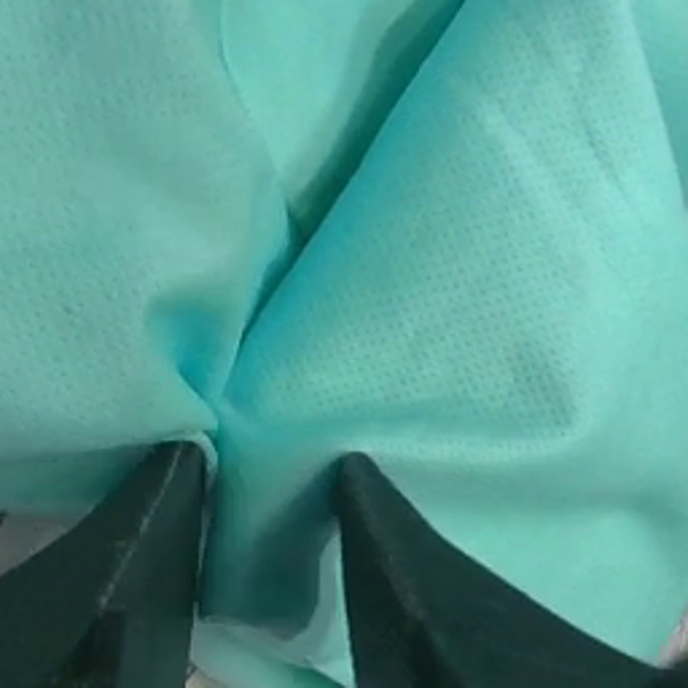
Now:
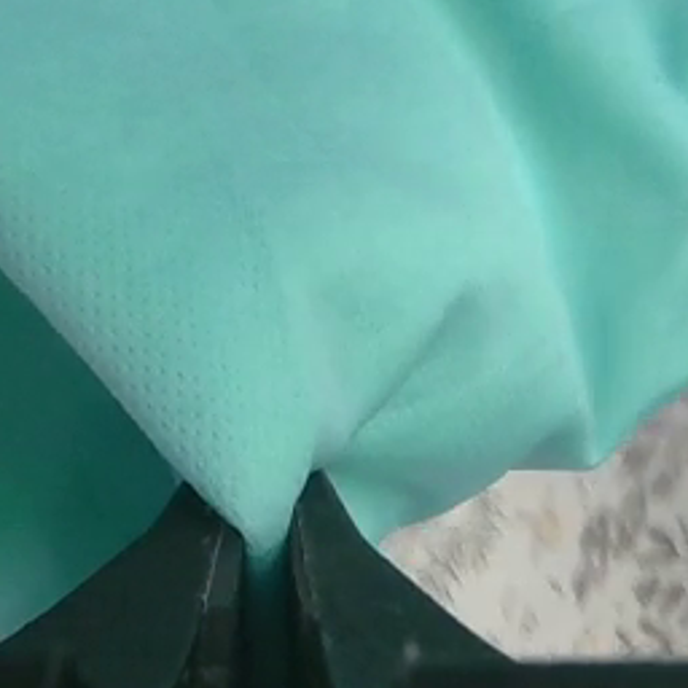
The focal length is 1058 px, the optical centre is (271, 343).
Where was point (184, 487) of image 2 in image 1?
on the gripper
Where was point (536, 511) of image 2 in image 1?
hidden
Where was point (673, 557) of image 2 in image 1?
hidden
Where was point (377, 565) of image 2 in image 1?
on the gripper
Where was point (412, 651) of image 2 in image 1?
on the gripper
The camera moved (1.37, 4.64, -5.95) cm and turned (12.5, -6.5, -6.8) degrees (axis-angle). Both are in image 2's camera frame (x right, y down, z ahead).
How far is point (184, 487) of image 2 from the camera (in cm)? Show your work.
In image 1: it moves with the camera, so can't triangulate
Depth: about 12.0 cm
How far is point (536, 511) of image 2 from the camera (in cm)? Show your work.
In image 1: hidden, so can't triangulate
Depth: about 30.7 cm
